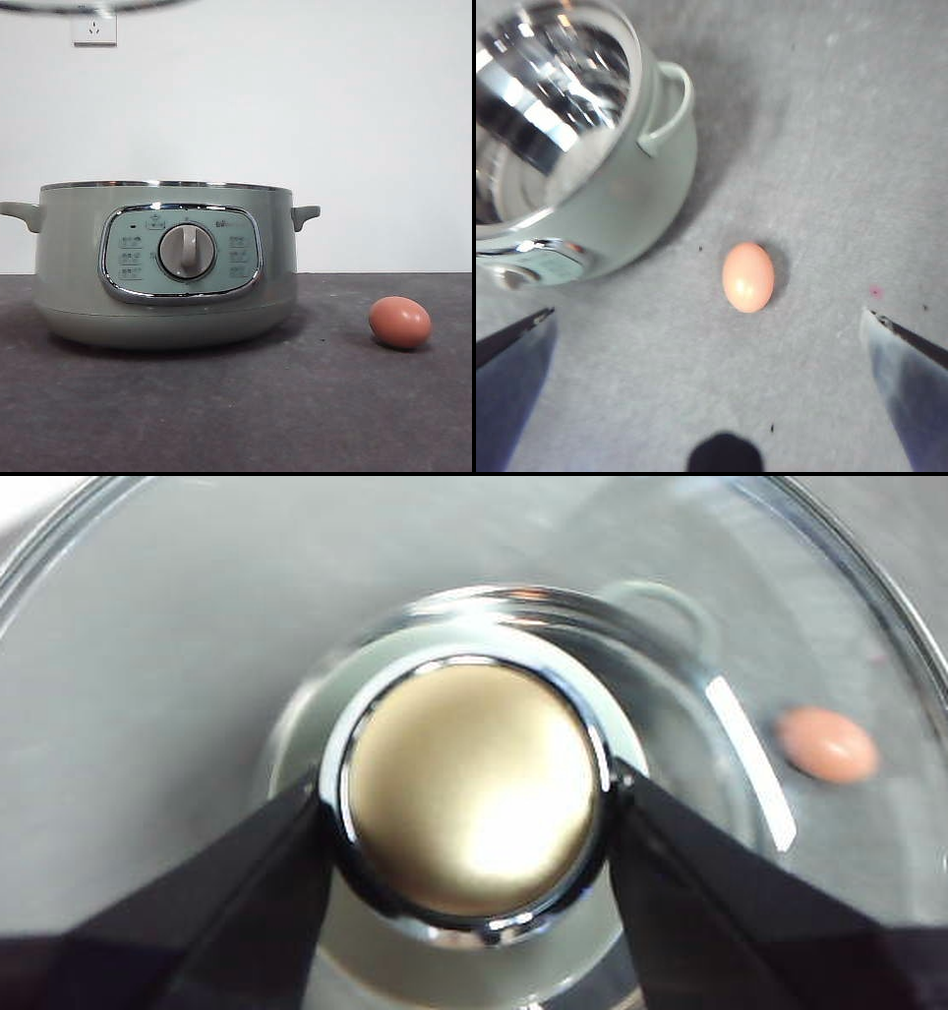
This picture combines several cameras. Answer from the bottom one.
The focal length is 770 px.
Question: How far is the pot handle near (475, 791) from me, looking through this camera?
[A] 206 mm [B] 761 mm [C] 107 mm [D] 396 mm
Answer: C

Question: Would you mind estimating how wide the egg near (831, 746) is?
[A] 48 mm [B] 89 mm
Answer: A

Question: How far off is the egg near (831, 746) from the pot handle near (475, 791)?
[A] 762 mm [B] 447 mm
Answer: B

